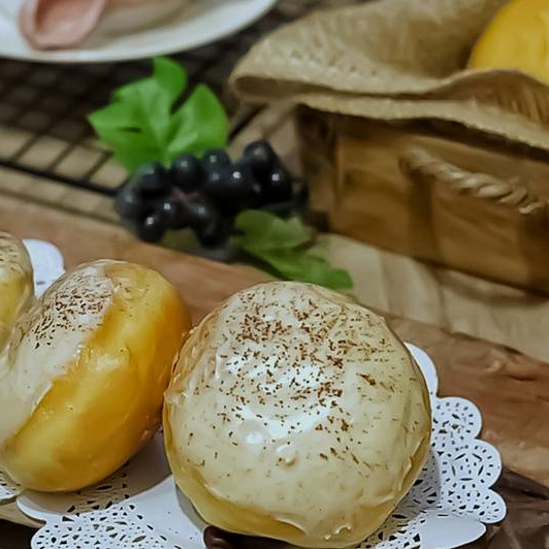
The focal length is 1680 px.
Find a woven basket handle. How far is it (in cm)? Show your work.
Location: (472, 183)
Opposite edges: (400, 158), (547, 210)
Size in pixels = sqrt((547 - 400)^2 + (210 - 158)^2) = 156 px
Actual size ≈ 6.8 cm
Depth = focal length * actual size / size in pixels = 1680 * 6.8 / 156 = 73.2 cm
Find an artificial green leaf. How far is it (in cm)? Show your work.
Location: (159, 120)
Opposite edges: (93, 127), (224, 110)
Size in pixels = sqrt((224 - 93)^2 + (127 - 110)^2) = 132 px
Actual size ≈ 6.5 cm
Depth = focal length * actual size / size in pixels = 1680 * 6.5 / 132 = 82.7 cm
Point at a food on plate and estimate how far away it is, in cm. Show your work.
Location: (295, 416)
Opposite edges: (188, 337), (400, 496)
Size in pixels = sqrt((400 - 188)^2 + (496 - 337)^2) = 265 px
Actual size ≈ 9.2 cm
Depth = focal length * actual size / size in pixels = 1680 * 9.2 / 265 = 58.3 cm
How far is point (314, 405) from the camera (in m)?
0.575
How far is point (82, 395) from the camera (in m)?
0.596
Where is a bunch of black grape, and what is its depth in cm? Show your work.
Location: (202, 192)
Opposite edges: (118, 213), (287, 173)
Size in pixels = sqrt((287 - 118)^2 + (213 - 173)^2) = 174 px
Actual size ≈ 8.1 cm
Depth = focal length * actual size / size in pixels = 1680 * 8.1 / 174 = 78.2 cm
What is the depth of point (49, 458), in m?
0.598
